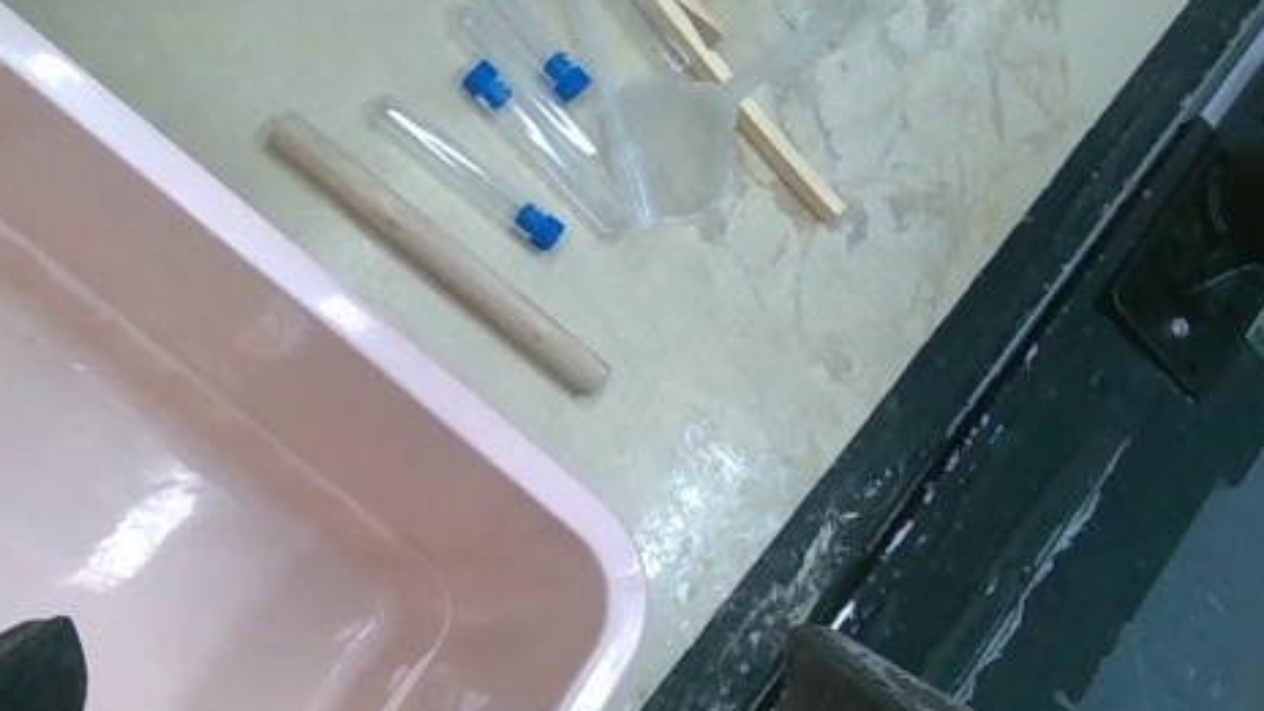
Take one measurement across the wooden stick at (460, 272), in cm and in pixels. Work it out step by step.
Physical span ≈ 15.2 cm
Endpoints: (276, 124), (601, 385)
Apparent span = sqrt((601 - 276)^2 + (385 - 124)^2) = 417 px
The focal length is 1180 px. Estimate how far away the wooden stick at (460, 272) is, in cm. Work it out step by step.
Depth = focal length * physical span / apparent span = 1180 * 15.2 / 417 = 43.0 cm
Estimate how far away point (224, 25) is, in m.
0.42
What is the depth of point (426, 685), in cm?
36.9
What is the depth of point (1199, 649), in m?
0.53
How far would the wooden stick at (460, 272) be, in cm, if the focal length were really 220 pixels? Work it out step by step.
Depth = focal length * physical span / apparent span = 220 * 15.2 / 417 = 8.0 cm
